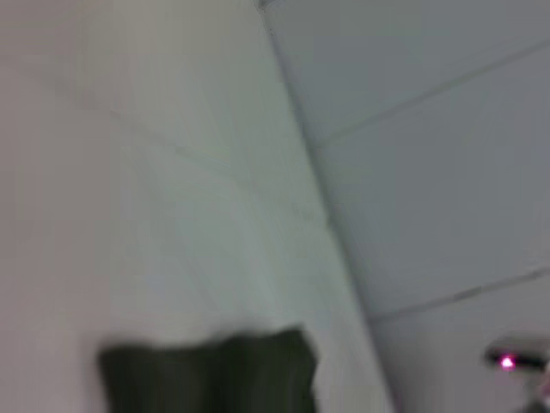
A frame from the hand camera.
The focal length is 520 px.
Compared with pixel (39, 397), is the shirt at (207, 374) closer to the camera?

no

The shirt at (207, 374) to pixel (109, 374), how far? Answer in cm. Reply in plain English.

Measured in 3D, the distance from the shirt at (207, 374) to pixel (109, 374) is 10.7 cm.

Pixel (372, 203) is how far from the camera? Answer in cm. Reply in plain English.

In camera coordinates, pixel (372, 203) has a depth of 100.3 cm.

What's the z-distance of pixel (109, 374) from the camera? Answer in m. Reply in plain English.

The camera sees pixel (109, 374) at a depth of 0.364 m.

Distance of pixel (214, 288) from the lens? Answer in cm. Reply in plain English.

Seen from the camera, pixel (214, 288) lies at a depth of 52.7 cm.

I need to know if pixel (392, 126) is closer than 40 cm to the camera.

no

